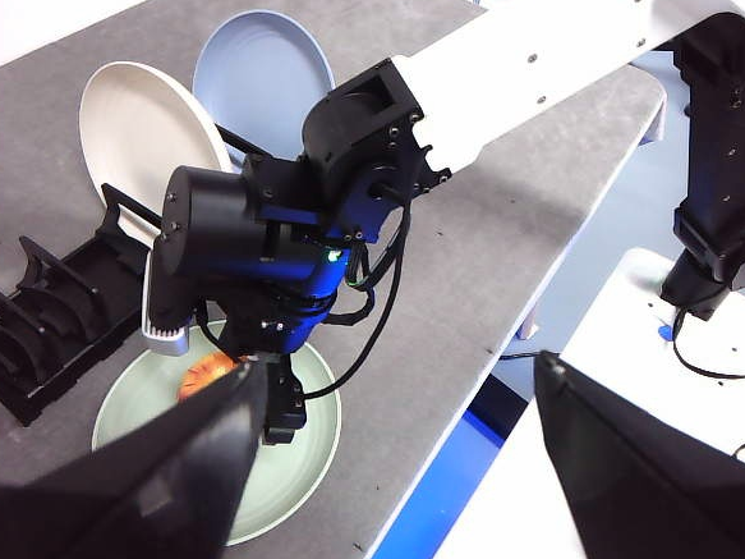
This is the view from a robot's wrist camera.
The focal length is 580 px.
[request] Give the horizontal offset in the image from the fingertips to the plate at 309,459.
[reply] Left by 7.7 centimeters.
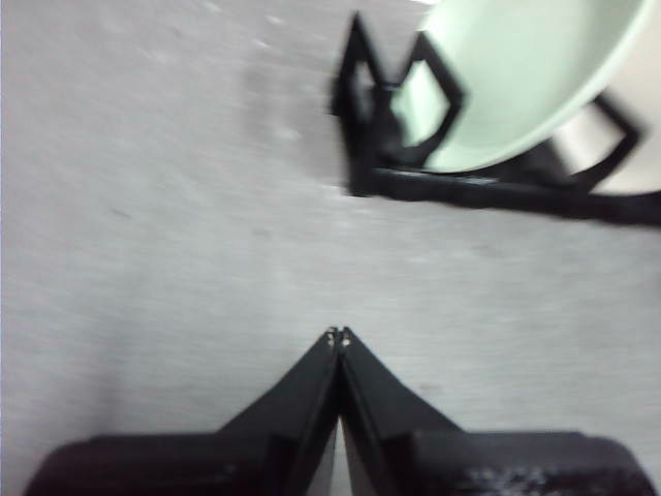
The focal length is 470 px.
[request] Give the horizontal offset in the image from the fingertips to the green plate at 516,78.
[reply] Right by 11.8 centimeters.
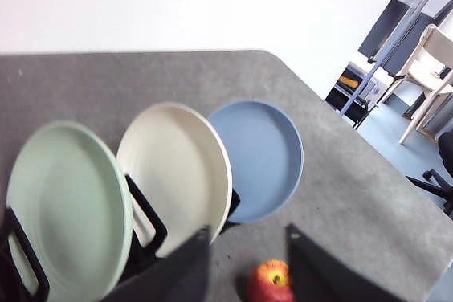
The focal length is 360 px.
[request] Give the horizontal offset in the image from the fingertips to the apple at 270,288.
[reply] Right by 2.9 centimeters.
